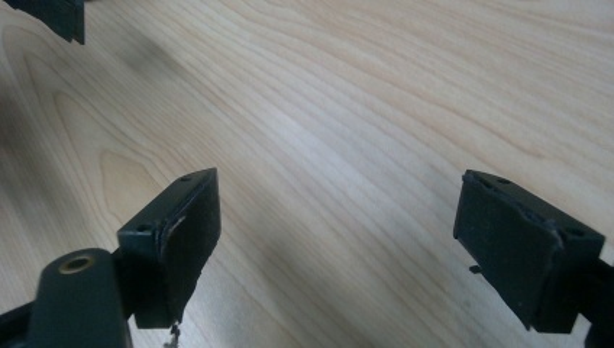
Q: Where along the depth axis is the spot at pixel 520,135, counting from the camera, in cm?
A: The spot at pixel 520,135 is at a depth of 13.2 cm.
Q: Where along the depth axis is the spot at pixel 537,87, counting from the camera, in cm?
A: The spot at pixel 537,87 is at a depth of 14.3 cm.
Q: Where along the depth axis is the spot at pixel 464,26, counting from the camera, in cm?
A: The spot at pixel 464,26 is at a depth of 16.6 cm.
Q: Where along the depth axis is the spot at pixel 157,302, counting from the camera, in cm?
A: The spot at pixel 157,302 is at a depth of 5.9 cm.
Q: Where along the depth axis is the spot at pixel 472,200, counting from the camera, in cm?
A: The spot at pixel 472,200 is at a depth of 8.8 cm.
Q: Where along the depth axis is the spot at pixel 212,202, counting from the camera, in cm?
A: The spot at pixel 212,202 is at a depth of 8.0 cm.
